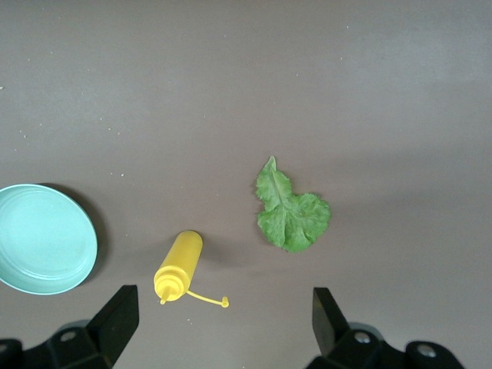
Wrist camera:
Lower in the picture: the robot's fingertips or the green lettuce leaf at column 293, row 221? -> The robot's fingertips
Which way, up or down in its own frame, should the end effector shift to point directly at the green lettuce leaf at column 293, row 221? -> down
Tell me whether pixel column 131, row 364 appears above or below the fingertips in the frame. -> Below
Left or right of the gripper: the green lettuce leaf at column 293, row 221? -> right
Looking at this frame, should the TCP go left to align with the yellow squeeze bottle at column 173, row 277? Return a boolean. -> True
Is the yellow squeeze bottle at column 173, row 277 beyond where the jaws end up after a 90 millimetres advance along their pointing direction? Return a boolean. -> True
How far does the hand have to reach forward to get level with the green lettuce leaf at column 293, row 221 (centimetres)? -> 34.2
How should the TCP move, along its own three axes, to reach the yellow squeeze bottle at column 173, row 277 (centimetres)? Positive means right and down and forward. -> -8.3, 8.2, 20.9
